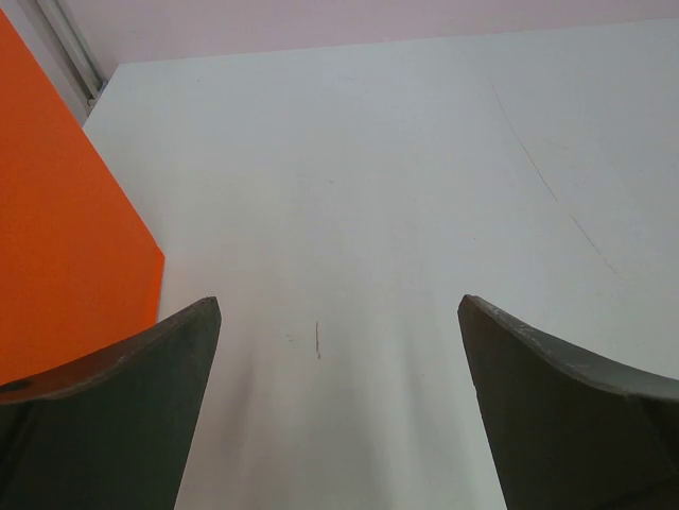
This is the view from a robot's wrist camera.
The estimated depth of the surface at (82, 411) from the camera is 7.2 centimetres.
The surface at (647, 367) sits 23.7 centimetres from the camera.
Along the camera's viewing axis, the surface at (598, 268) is 28.0 centimetres out.
